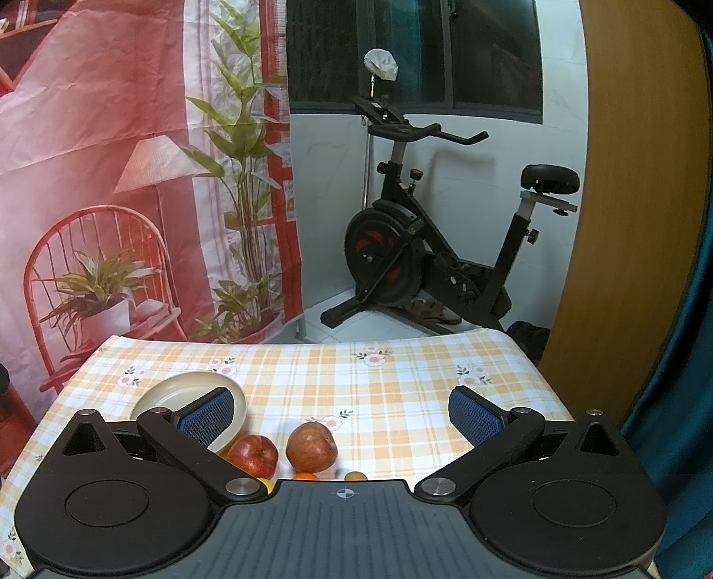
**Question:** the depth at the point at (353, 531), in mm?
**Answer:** 46 millimeters.

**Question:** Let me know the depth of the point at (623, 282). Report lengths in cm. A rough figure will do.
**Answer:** 55 centimeters.

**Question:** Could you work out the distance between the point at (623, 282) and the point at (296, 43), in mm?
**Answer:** 1748 millimeters.

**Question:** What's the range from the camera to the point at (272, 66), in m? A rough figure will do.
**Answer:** 0.83 meters.

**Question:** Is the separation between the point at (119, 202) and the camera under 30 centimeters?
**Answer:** No.

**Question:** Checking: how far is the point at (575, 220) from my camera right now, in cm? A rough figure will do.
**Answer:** 105 centimeters.

